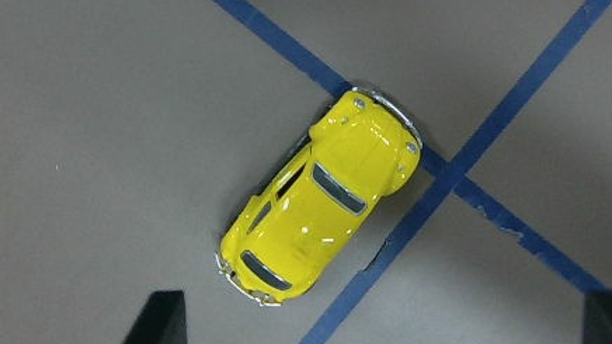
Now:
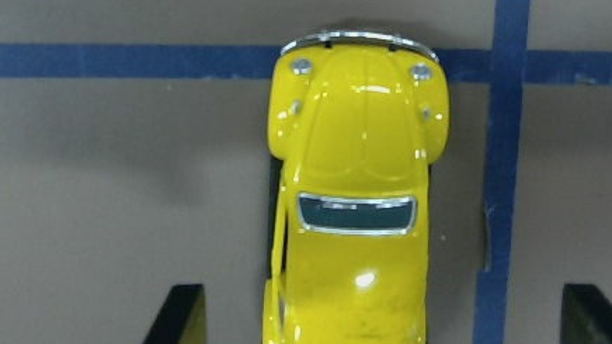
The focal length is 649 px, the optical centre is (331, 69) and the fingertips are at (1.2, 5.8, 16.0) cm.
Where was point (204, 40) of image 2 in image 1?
[317, 54]
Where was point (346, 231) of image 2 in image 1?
[328, 194]
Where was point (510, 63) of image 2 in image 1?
[452, 176]
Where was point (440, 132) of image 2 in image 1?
[397, 184]
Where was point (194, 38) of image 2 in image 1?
[312, 49]
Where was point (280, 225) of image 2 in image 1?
[290, 169]
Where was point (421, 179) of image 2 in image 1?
[376, 198]
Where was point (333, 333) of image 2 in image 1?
[287, 238]
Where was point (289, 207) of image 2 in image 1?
[307, 164]
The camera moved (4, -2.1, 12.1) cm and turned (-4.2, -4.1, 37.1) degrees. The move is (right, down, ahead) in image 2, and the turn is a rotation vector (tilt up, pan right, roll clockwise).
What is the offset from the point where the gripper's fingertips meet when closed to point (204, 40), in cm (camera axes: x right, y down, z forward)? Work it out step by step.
Same point in image 1: (317, 54)
Lens distortion: small
With the camera's turn undone = (317, 54) rotated by (4.2, 4.1, -37.1) degrees = (339, 6)
Disparity in x = 339 - 204 = 135 px
Pixels from centre = 339 - 331 = 8 px
Depth = (focal length * move right - pixels from centre * move ahead) / disparity = (649 * 4 - 8 * 12.1) / 135 = (2596 - 96.8) / 135 = 2499.2 / 135 = 18.5 cm
Right of the camera = (x - centre x) * depth / focal length = (204 - 331) * 18.5 / 649 = -3.6 cm
Down from the camera = (y - centre y) * depth / focal length = (40 - 69) * 18.5 / 649 = -0.8 cm
Offset = (right, down, depth) - fingertips = (-3.6, -0.8, 18.5) - (1.2, 5.8, 16.0) = (-4.8, -6.6, 2.5) cm
Would closing now pinch that exact spot? no
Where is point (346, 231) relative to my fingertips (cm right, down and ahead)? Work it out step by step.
Same point in image 1: (328, 194)
Lens distortion: small
With the camera's turn undone = (328, 194) rotated by (4.2, 4.1, -37.1) degrees = (432, 111)
Disparity in y = 111 - 231 = -120 px
Pixels from centre = 111 - 69 = 42 px
Depth = (focal length * move down - pixels from centre * move ahead) / disparity = (649 * (-2.1) - 42 * 12.1) / (-120) = (-1362.9 - 508.2) / (-120) = -1871.1 / (-120) = 15.6 cm
Right of the camera = (x - centre x) * depth / focal length = (346 - 331) * 15.6 / 649 = 0.4 cm
Down from the camera = (y - centre y) * depth / focal length = (231 - 69) * 15.6 / 649 = 3.9 cm
Offset = (right, down, depth) - fingertips = (0.4, 3.9, 15.6) - (1.2, 5.8, 16.0) = (-0.8, -1.9, -0.4) cm
Would closing now pinch that exact spot? no
